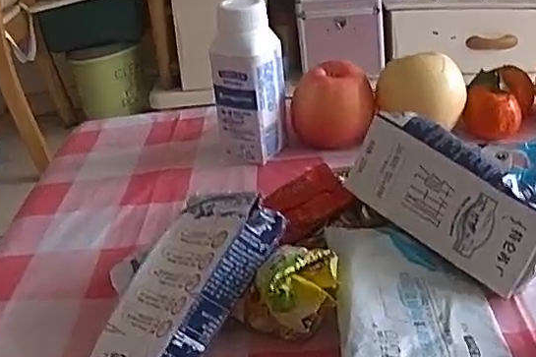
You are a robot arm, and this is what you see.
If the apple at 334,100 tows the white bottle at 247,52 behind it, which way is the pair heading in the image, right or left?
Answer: right
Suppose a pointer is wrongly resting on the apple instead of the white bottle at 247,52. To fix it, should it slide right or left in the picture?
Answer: left
